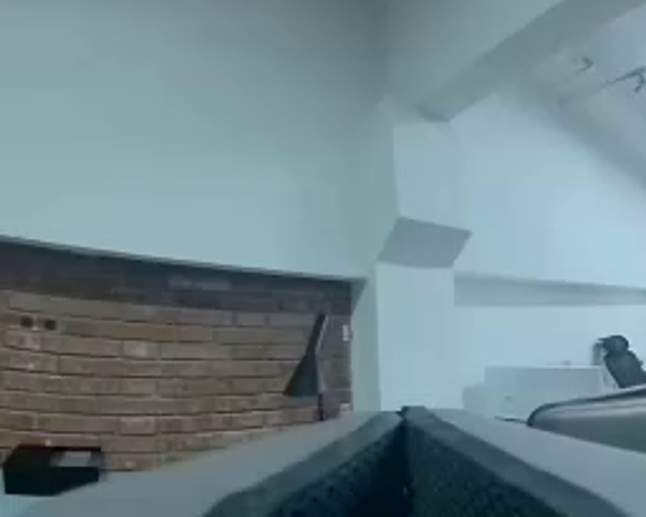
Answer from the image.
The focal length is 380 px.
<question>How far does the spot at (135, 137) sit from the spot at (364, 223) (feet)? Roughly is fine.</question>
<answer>approximately 3ft</answer>
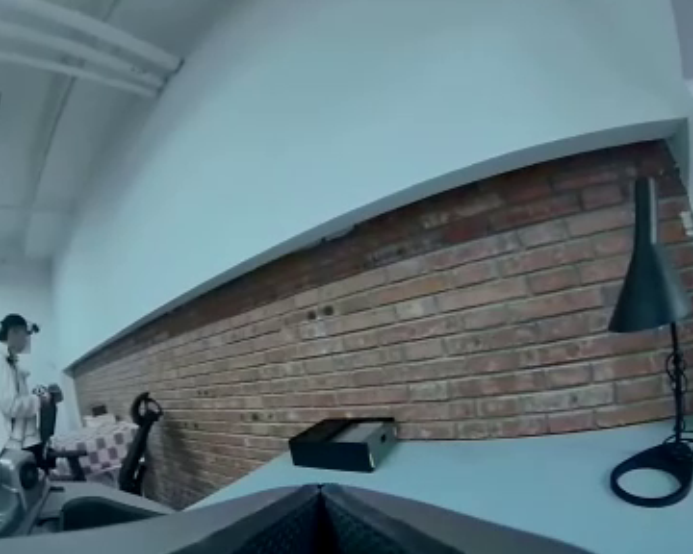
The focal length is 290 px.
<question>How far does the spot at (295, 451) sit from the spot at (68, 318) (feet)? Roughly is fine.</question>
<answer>approximately 11ft</answer>
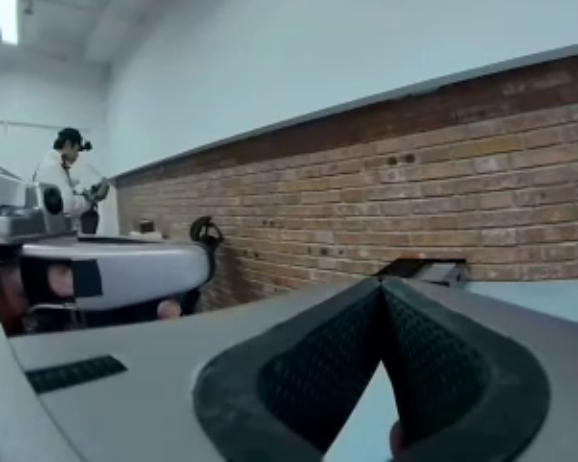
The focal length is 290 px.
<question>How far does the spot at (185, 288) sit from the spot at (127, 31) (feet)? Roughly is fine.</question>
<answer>approximately 14ft</answer>
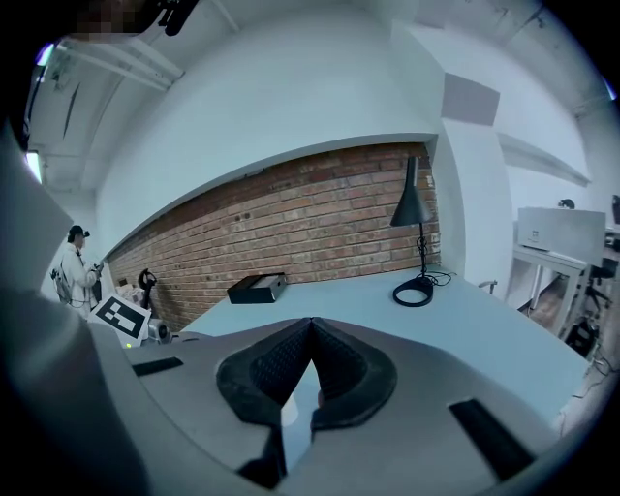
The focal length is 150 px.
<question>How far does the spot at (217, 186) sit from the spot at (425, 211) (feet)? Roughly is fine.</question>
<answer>approximately 4ft</answer>
